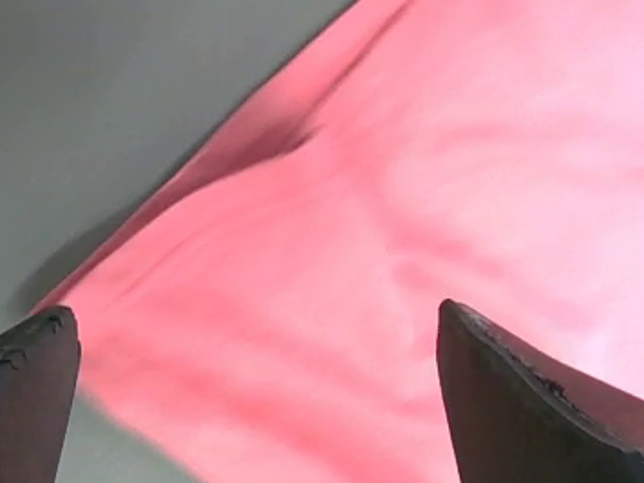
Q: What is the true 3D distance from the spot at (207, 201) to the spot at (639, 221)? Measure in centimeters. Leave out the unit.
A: 23.6
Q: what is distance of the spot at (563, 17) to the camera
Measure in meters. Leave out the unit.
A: 0.327
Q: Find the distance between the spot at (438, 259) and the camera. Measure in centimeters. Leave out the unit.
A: 31.9
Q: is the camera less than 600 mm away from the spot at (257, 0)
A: Yes.
